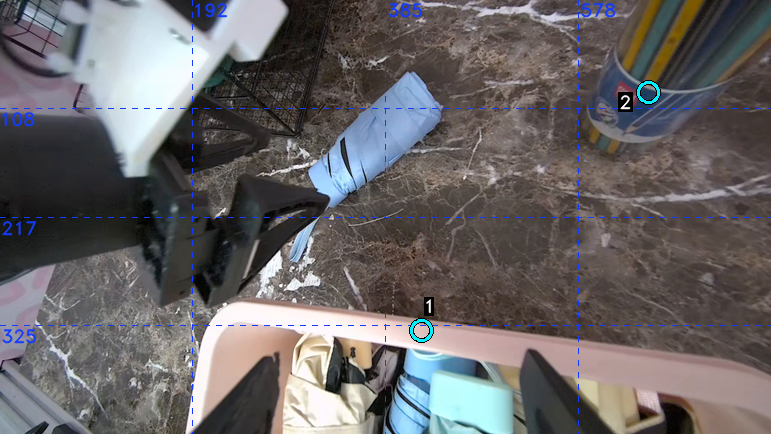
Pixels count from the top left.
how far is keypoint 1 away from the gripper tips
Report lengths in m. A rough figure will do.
0.05 m.
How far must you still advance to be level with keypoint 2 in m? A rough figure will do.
0.13 m.
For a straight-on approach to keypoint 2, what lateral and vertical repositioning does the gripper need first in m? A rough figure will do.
0.16 m right, then 0.07 m up.
